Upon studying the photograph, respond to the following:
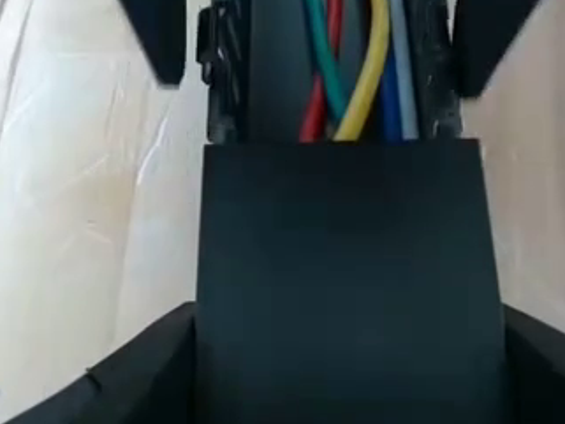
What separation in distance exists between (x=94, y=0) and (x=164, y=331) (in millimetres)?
142

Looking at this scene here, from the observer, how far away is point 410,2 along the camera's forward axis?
0.12 m

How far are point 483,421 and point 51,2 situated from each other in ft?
0.60

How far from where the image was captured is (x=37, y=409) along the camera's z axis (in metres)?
0.07

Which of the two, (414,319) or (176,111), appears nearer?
(414,319)

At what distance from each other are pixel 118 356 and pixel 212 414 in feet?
0.05

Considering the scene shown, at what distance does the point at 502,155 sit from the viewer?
0.15 metres

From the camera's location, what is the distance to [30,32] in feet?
0.62

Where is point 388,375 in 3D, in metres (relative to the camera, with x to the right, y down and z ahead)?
(0.016, 0.025, 0.084)

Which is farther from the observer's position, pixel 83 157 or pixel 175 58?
pixel 83 157

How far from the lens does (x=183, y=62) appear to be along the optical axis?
11.3 centimetres

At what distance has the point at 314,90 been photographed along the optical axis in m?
0.12

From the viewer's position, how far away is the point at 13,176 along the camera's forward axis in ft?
0.54

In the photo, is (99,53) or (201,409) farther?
(99,53)

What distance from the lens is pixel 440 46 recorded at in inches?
4.44

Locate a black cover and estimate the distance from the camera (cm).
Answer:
(349, 359), 8.5 cm

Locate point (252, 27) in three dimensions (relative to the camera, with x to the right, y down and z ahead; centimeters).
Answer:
(-0.6, -3.9, 12.3)

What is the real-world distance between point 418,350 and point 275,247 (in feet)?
0.09
